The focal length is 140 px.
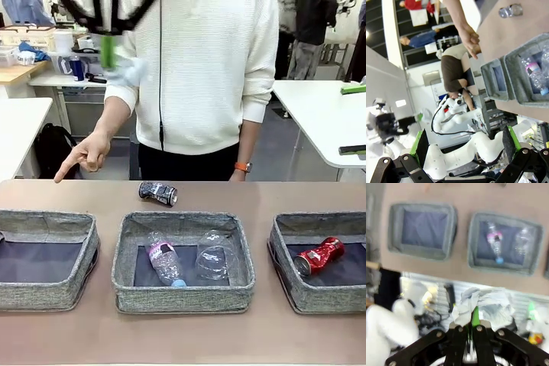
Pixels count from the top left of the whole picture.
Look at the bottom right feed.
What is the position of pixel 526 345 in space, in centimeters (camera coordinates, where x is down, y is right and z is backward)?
(5.1, 4.9, -8.2)

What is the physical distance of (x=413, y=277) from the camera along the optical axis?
0.836 meters

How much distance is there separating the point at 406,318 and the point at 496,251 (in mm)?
473

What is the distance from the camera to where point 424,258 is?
1.800 feet

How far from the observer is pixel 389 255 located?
0.653m

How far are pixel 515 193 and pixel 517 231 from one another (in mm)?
168

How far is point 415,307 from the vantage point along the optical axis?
0.679 meters

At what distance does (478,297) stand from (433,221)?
0.506 m

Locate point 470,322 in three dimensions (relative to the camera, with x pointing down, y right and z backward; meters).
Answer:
(0.045, 0.012, -0.126)

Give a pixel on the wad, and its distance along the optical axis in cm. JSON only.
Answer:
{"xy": [485, 302], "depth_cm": 14.3}

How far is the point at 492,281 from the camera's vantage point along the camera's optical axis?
24.45 inches

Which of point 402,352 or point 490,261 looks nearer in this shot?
point 402,352

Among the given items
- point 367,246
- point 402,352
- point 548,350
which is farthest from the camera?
point 367,246

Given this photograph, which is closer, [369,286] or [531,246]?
[531,246]

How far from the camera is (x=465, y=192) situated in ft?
1.660

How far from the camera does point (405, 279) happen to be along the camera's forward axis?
84.5 cm

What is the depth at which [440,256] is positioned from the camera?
23.62 inches

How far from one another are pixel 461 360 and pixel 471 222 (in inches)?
17.97
